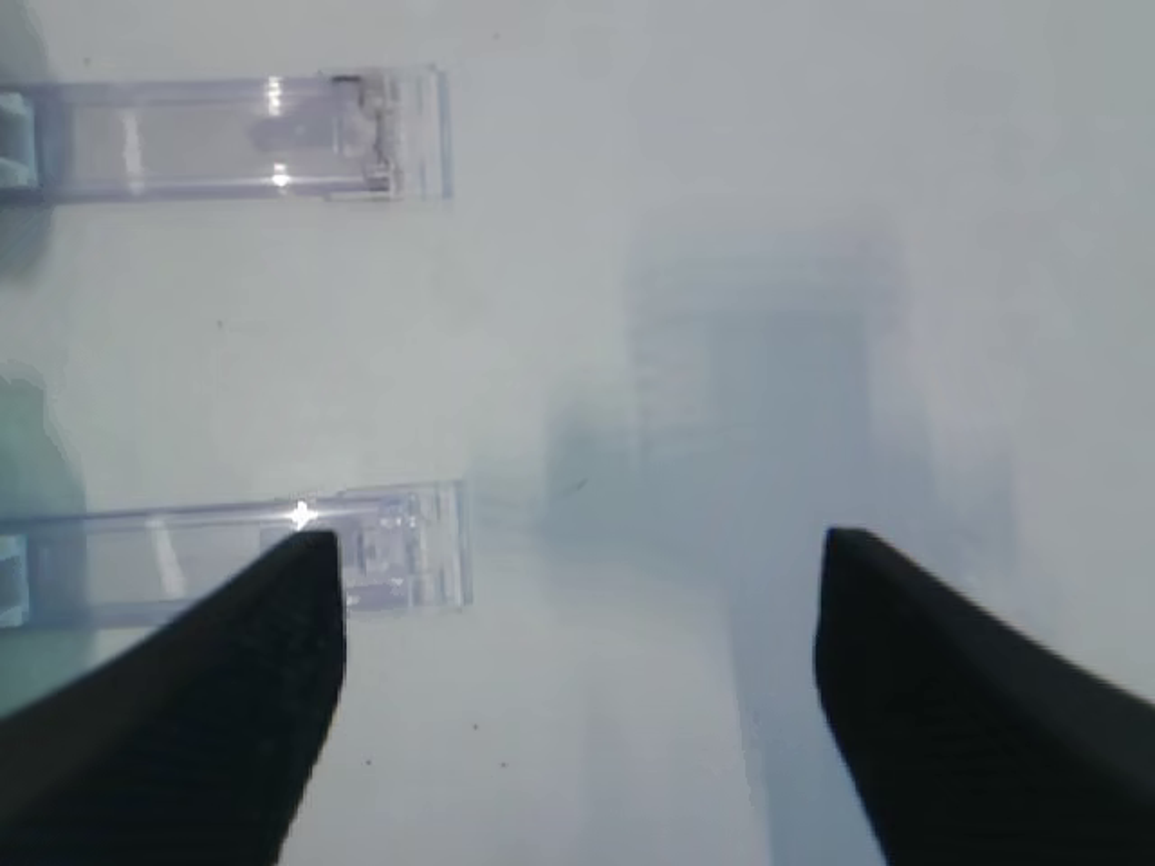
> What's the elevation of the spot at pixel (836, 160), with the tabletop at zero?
It's 0.000 m up.
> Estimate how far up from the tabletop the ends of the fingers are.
I'd estimate 0.150 m.
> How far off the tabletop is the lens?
It's 0.272 m up.
